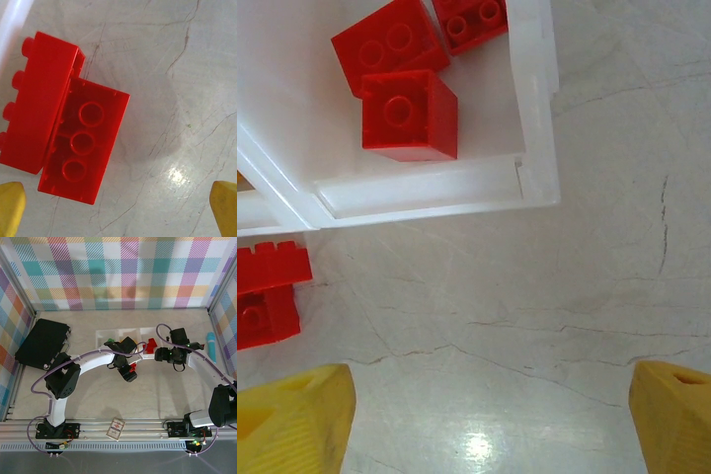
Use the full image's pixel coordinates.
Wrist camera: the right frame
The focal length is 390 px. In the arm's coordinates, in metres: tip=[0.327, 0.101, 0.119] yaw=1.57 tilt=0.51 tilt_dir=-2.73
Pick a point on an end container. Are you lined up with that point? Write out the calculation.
End container: pixel (533, 119)
Going straight down, the gripper lands at: (537, 308)
Error right in the image ≈ 0.007 m
Error up in the image ≈ 0.075 m
Image right, in the arm's axes = (cos(yaw), sin(yaw)) = (cos(1.57), sin(1.57)) = (0.001, 1.000)
Image up, in the arm's axes = (-sin(yaw), cos(yaw)) = (-1.000, 0.001)
Move = error right × image right + error up × image up = 0.007 × (0.001, 1.000) + 0.075 × (-1.000, 0.001) = (-0.075, 0.007) m
New position = tip + move = (0.327, 0.101) + (-0.075, 0.007) = (0.252, 0.108) m
Length of the move = √((-0.075)² + 0.007²) = 0.075 m
Lined up (within 0.02 m)? 0.075 ≥ 0.02, so no
